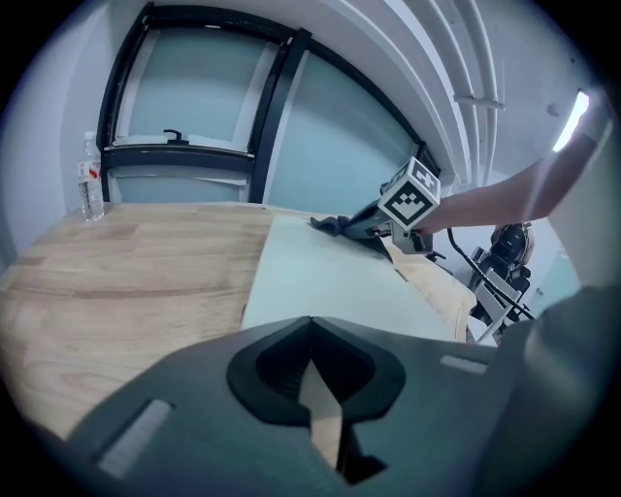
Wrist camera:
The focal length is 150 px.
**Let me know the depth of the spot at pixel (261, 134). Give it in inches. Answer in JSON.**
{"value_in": 24.9}

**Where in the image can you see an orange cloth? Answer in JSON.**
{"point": null}

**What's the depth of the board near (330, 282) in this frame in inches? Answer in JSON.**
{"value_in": 6.6}

